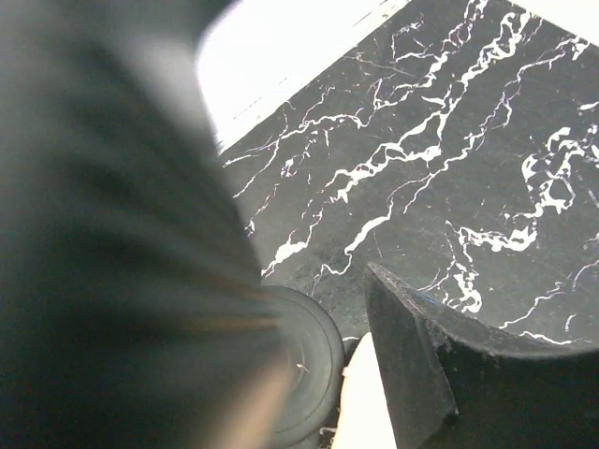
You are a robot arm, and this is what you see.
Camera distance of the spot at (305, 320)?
It's about 27.6 centimetres away.
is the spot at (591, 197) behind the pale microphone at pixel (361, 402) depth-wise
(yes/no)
Yes
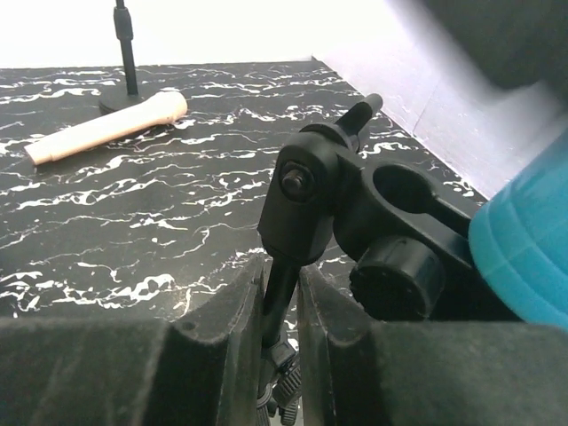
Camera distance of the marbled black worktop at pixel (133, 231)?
It's about 39.9 centimetres away.
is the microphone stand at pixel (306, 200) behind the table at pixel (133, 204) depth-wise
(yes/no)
No
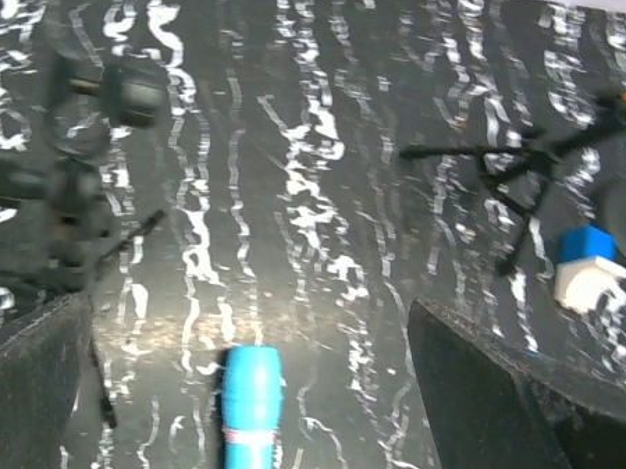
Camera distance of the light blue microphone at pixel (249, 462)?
It's about 38.7 centimetres away.
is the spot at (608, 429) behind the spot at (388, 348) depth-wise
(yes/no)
No
